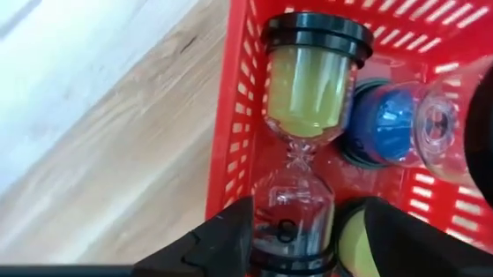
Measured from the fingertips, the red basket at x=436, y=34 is 10.2 centimetres away.
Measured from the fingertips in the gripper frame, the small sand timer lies 0.2 centimetres right, 5.8 centimetres up and 1.1 centimetres forward.
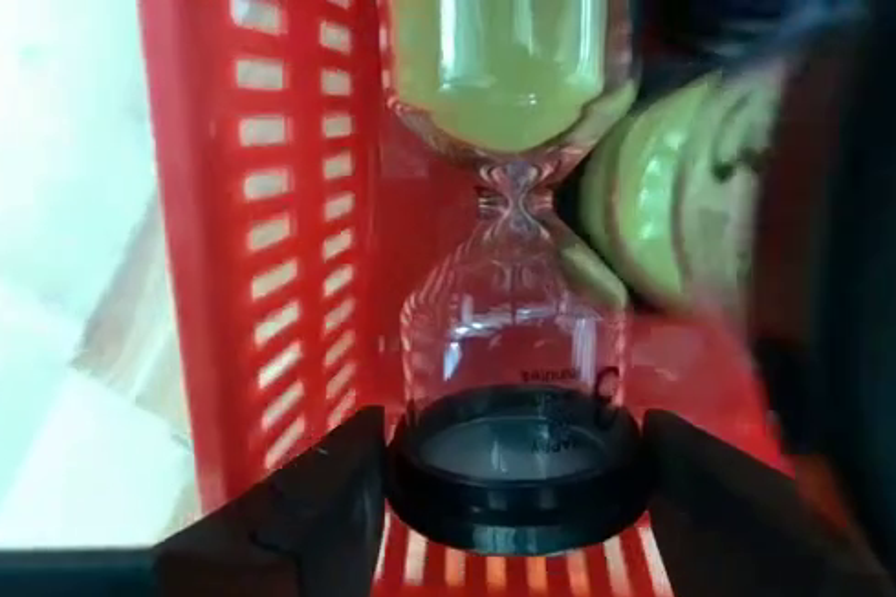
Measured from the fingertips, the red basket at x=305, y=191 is 5.8 centimetres away.
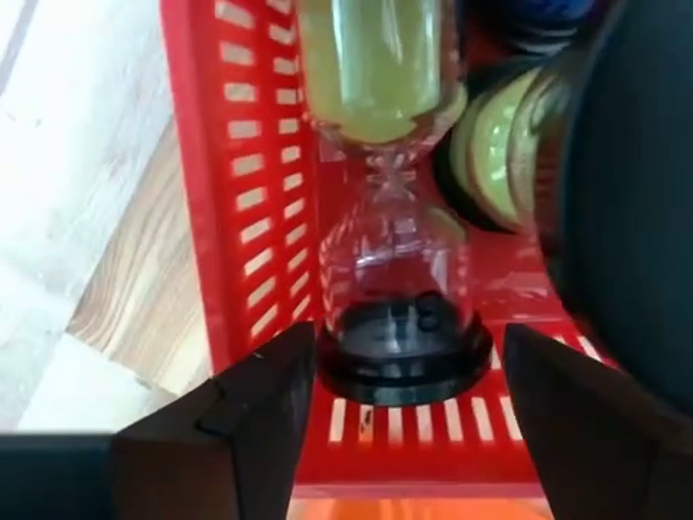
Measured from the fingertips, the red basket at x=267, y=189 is 5.1 centimetres away.
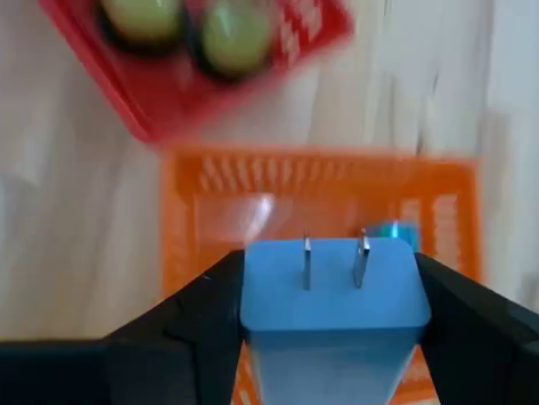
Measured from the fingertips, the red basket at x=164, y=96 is 14.0 centimetres away.
